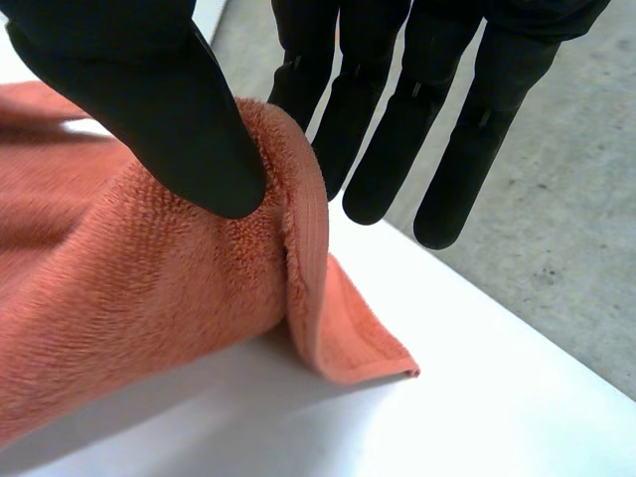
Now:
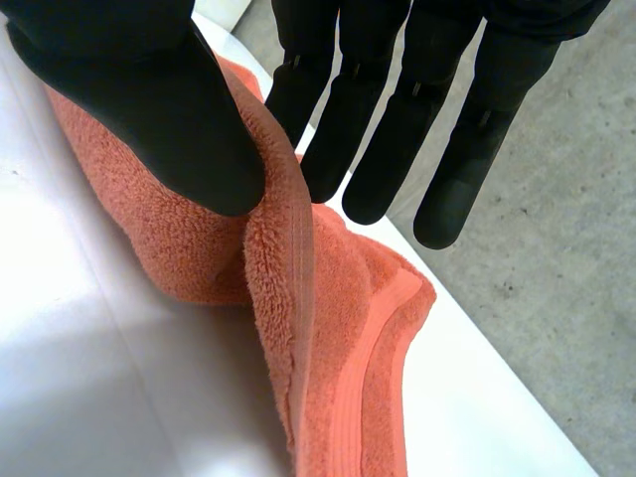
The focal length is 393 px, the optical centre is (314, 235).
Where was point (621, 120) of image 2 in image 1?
[621, 66]
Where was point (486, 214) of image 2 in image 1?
[502, 200]
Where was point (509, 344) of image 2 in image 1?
[568, 334]
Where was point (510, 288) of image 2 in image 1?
[551, 273]
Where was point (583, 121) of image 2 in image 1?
[579, 77]
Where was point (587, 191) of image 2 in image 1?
[606, 148]
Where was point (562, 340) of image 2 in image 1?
[629, 316]
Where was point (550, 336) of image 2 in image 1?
[612, 315]
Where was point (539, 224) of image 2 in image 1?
[563, 196]
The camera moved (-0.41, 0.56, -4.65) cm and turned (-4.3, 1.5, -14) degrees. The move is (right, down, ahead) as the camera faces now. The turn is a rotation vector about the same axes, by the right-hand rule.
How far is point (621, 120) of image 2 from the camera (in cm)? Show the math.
In image 1: (621, 66)
Lens distortion: small
With the camera's turn undone = (621, 66) rotated by (4.3, -1.5, 14) degrees = (648, 114)
Shift in x = 648 - 621 = 27 px
Pixels from centre = 648 - 314 = 334 px
Depth = (focal length · move right - pixels from centre · move ahead) / shift = (393 · (-0.41) - 334 · (-4.65)) / 27 = (-161.13 - (-1553.1)) / 27 = 1391.97 / 27 = 51.6 cm
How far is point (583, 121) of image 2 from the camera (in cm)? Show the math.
In image 1: (579, 77)
Lens distortion: small
With the camera's turn undone = (579, 77) rotated by (4.3, -1.5, 14) degrees = (605, 115)
Shift in x = 605 - 583 = 22 px
Pixels from centre = 605 - 314 = 291 px
Depth = (focal length · move right - pixels from centre · move ahead) / shift = (393 · (-0.41) - 291 · (-4.65)) / 22 = (-161.13 - (-1353.15)) / 22 = 1192.02 / 22 = 54.2 cm
